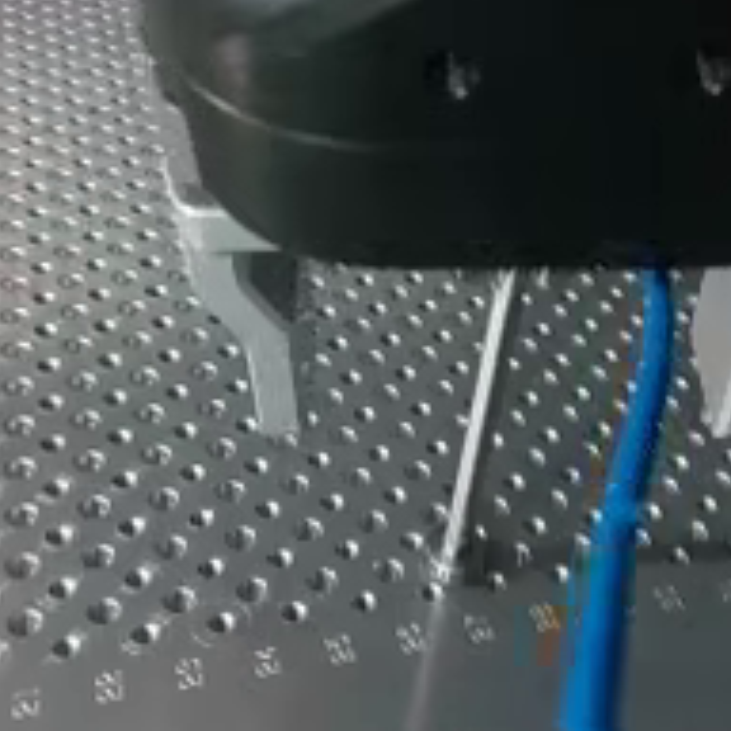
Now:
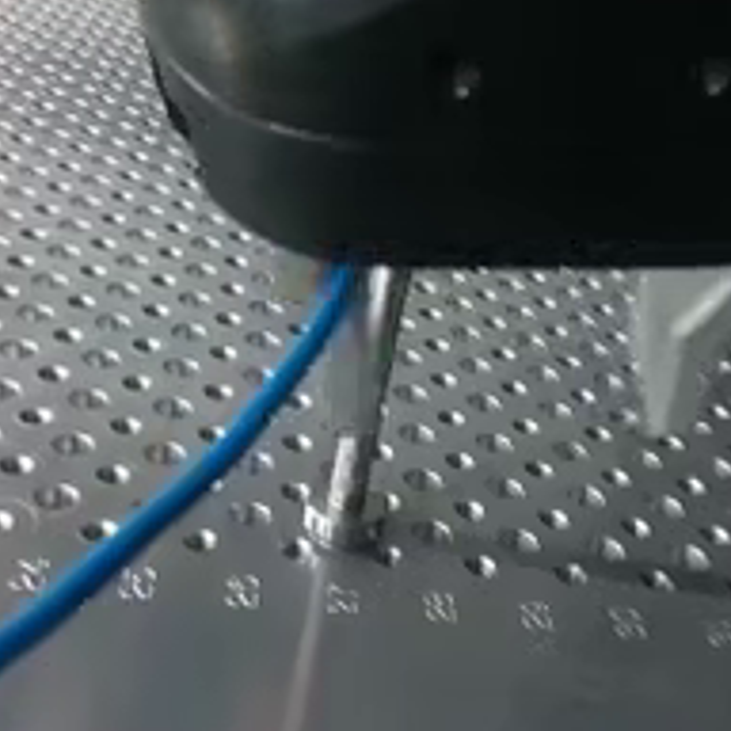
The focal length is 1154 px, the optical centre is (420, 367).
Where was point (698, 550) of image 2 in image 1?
[699, 522]
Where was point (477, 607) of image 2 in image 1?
[567, 610]
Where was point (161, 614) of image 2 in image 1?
[366, 670]
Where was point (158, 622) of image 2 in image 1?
[366, 676]
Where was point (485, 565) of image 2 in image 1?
[560, 573]
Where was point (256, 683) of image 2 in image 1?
[450, 711]
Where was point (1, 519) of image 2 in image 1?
[223, 619]
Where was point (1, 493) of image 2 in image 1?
[211, 596]
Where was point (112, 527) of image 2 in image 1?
[300, 606]
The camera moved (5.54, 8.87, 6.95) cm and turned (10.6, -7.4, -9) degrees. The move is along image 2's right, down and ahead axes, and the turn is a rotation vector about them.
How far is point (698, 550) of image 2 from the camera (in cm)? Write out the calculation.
Same point in image 1: (699, 522)
Lens distortion: small
Corrected for the turn = (699, 522) rotated by (-10.6, 7.4, 9) degrees = (832, 817)
Shift in y = 817 − 550 = 267 px
Pixels from centre = 817 − 367 = 450 px
Depth = (focal length × move down − pixels from centre × move ahead) / shift = (1154 × 8.87 − 450 × 6.95) / 267 = (10235.98 − 3127.5) / 267 = 7108.48 / 267 = 26.6 cm
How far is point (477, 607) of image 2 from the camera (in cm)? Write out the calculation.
Same point in image 1: (567, 610)
Lens distortion: small
Corrected for the turn = (567, 610) rotated by (-10.6, 7.4, 9) degrees = (674, 888)
Shift in y = 888 − 607 = 281 px
Pixels from centre = 888 − 367 = 521 px
Depth = (focal length × move down − pixels from centre × move ahead) / shift = (1154 × 8.87 − 521 × 6.95) / 281 = (10235.98 − 3620.95) / 281 = 6615.03 / 281 = 23.5 cm
